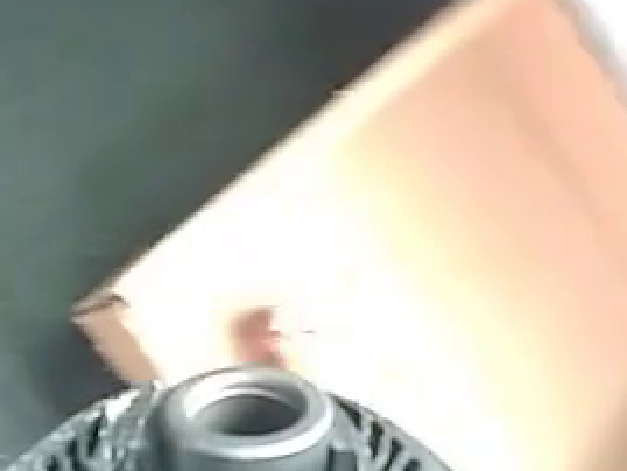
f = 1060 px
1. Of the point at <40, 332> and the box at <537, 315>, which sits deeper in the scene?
I'd go with the box at <537, 315>.
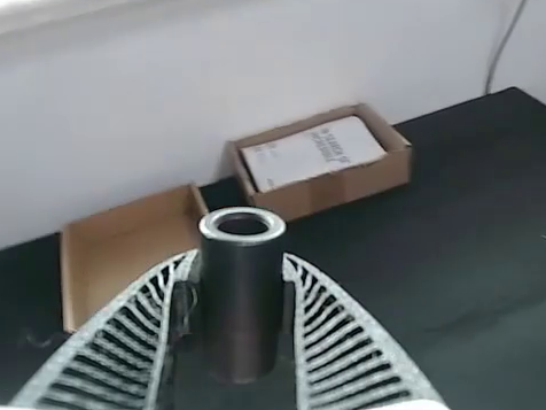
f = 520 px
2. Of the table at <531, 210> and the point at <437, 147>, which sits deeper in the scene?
I'd go with the point at <437, 147>.
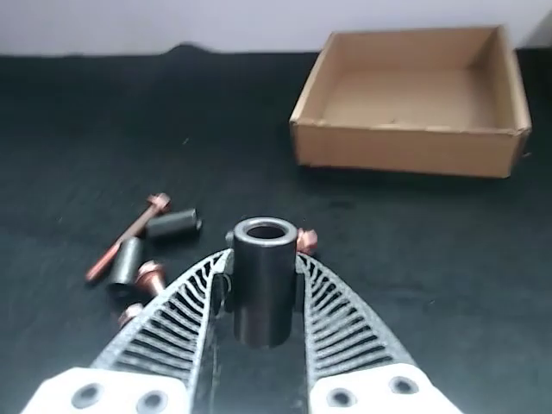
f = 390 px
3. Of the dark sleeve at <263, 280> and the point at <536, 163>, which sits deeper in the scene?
I'd go with the point at <536, 163>.
